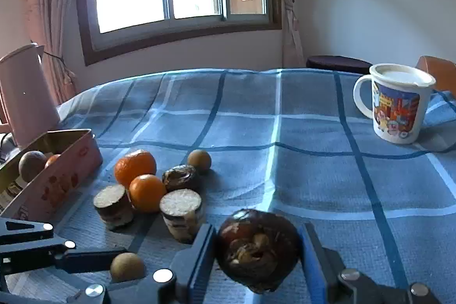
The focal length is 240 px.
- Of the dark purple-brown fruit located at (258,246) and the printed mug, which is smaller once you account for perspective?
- The dark purple-brown fruit
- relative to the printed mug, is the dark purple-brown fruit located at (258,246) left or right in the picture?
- Left
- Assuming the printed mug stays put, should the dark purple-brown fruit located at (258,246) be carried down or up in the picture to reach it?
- Up
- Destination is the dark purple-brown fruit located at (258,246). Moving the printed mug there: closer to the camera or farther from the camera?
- Closer
